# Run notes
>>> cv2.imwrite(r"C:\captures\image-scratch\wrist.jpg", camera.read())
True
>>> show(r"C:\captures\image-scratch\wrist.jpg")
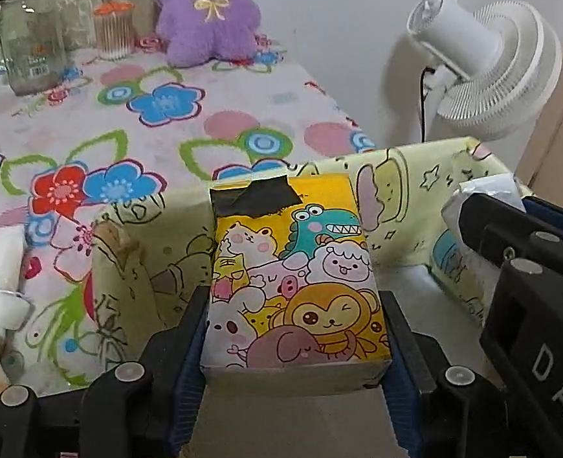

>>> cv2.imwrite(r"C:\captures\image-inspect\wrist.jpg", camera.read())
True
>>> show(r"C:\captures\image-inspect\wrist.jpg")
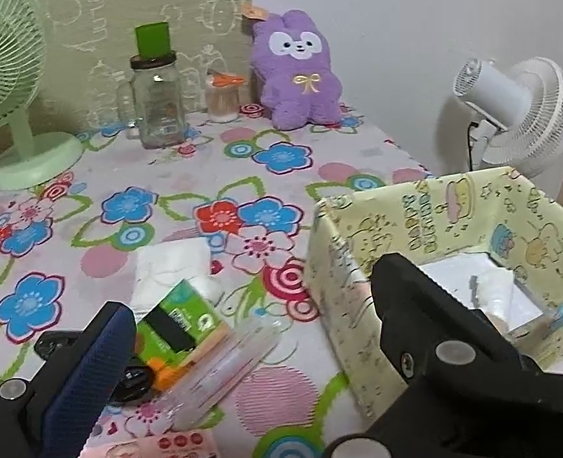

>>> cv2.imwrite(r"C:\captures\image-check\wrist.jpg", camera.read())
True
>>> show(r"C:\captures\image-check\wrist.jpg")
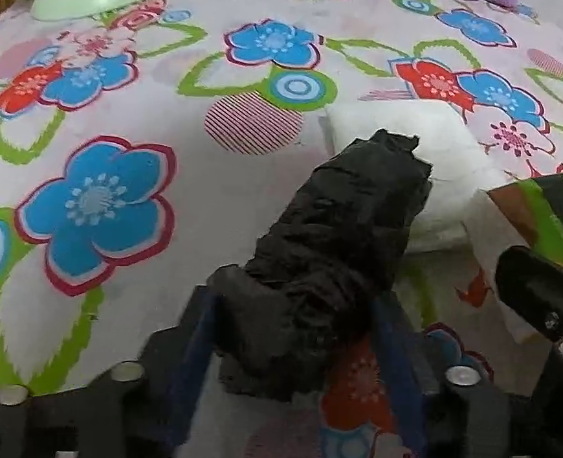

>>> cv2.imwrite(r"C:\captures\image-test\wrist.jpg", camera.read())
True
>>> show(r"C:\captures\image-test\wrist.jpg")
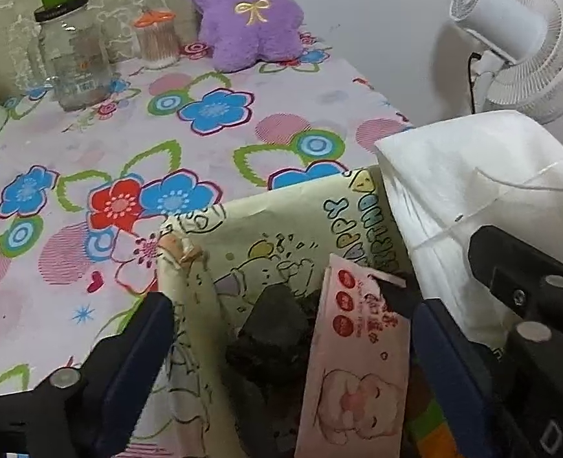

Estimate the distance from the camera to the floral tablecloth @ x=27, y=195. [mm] 339
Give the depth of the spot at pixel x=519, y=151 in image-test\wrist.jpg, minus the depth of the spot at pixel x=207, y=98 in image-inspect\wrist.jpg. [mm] -522
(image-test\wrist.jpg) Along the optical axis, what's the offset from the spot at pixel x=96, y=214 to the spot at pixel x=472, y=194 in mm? -190
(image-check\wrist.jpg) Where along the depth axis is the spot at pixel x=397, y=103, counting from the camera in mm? 192
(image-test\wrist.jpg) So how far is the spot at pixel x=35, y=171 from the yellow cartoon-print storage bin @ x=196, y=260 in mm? 311
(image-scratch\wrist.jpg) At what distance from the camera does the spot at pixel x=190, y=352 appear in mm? 90
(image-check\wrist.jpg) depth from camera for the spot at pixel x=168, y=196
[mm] 179
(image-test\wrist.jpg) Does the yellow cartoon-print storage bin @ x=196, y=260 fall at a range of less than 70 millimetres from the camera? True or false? false
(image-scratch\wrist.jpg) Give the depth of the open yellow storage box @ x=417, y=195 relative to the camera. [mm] 201
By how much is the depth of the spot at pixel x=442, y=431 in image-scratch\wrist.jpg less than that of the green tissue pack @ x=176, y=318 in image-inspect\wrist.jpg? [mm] 212
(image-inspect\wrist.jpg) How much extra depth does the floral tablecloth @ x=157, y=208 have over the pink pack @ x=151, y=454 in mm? 237
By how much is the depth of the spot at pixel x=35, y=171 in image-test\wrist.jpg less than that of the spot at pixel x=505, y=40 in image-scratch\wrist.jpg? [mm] 180
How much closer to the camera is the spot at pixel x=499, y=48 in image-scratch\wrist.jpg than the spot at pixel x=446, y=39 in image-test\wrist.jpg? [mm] 137
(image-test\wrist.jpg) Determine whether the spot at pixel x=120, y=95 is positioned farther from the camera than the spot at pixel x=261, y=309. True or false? true
